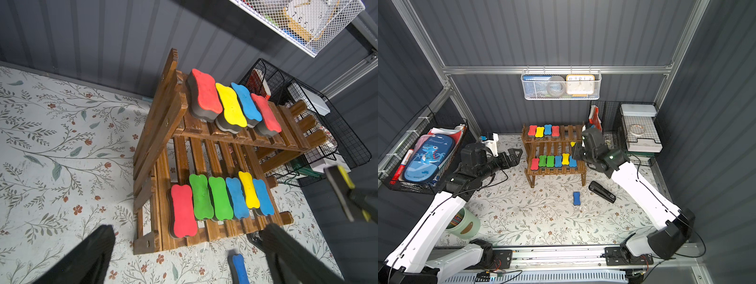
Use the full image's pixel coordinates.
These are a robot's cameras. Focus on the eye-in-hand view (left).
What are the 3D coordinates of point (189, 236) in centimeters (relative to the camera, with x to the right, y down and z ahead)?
(0.0, 12.5, 22.4)

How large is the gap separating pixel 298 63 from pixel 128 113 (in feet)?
1.99

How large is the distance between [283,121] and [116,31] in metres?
0.44

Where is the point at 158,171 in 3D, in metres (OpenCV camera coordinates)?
(-0.050, 0.046, 0.264)

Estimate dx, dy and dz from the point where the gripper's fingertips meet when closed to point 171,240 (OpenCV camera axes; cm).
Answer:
(-2.3, 7.9, 12.8)

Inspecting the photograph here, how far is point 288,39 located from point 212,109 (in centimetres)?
30.2

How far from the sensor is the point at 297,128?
31.9cm

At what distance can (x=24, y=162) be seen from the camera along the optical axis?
1.033 ft

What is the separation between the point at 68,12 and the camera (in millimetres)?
359

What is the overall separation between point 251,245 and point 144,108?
1.649ft

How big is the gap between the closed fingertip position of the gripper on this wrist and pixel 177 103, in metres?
0.12

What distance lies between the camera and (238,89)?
0.24 m

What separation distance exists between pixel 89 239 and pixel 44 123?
418 millimetres

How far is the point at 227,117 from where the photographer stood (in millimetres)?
196

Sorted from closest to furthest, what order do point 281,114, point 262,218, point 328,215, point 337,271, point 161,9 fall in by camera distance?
point 262,218 < point 281,114 < point 161,9 < point 337,271 < point 328,215

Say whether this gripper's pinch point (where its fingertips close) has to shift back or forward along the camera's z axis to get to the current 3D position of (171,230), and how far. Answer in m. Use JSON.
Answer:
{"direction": "forward", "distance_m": 0.127}

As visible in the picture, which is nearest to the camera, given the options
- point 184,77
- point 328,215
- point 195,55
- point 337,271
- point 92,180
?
point 184,77

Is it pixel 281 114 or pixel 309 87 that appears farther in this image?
pixel 309 87

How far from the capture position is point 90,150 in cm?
38.3

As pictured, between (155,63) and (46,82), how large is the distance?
29.4 centimetres

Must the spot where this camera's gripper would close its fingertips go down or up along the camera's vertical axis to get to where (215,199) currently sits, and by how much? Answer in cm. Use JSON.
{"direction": "down", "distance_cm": 4.0}

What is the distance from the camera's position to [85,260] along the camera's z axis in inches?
2.76

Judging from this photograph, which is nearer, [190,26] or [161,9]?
[161,9]

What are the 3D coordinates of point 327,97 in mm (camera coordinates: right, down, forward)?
(605, -180, 702)

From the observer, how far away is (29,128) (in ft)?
1.14

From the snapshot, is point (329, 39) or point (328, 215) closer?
point (329, 39)

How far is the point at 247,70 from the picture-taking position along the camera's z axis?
561mm
